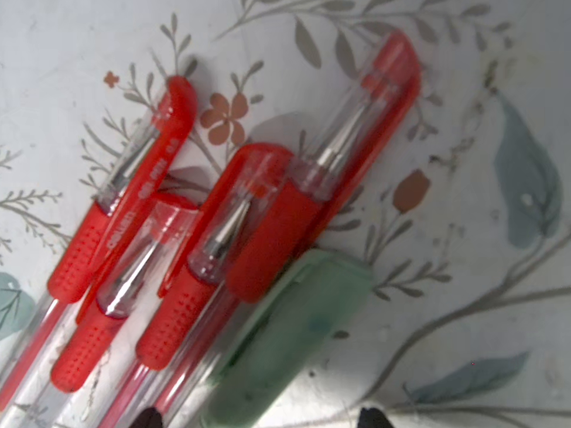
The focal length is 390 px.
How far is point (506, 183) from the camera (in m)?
0.09
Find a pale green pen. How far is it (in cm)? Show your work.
Location: (287, 331)
Endpoints: (223, 356), (274, 402)
Size in pixels = sqrt((274 - 223)^2 + (402 - 356)^2) = 69 px
Real size: about 1.7 cm
Depth = focal length * real size / size in pixels = 390 * 1.7 / 69 = 9.6 cm
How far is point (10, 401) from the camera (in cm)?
12.7
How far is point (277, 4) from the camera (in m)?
0.09
